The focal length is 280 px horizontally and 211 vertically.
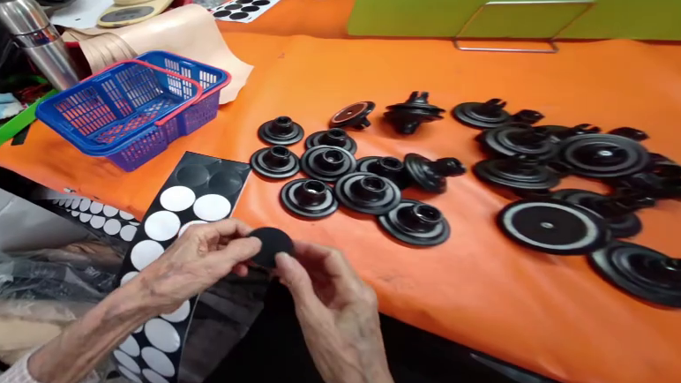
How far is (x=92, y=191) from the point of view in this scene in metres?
0.29

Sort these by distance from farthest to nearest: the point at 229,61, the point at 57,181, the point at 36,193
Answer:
the point at 36,193 → the point at 229,61 → the point at 57,181

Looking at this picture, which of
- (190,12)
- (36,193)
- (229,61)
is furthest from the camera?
(36,193)

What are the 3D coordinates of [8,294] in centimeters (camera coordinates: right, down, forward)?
(-68.1, 33.8, 43.0)

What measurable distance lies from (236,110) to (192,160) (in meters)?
0.15

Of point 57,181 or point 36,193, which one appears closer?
point 57,181

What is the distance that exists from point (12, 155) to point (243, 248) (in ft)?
1.44

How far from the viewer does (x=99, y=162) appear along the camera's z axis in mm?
301

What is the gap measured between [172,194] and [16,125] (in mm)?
336

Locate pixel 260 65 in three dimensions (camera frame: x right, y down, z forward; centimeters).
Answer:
(-12.8, -31.8, 49.7)

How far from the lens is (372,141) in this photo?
1.470 feet

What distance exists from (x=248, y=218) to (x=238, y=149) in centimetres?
13.0

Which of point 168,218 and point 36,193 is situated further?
point 36,193

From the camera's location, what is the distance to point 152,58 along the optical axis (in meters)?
0.32

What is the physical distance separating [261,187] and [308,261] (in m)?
0.13

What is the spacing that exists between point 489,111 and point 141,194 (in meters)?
0.50

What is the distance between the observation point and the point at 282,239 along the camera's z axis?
276mm

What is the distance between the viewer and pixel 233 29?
56.4cm

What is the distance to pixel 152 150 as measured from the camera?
317mm

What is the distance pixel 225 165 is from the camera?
1.165 feet

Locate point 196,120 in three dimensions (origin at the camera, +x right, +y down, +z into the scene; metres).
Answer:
(-0.191, -0.130, 0.358)

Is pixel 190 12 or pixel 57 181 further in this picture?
pixel 190 12

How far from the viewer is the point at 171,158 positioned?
1.095ft
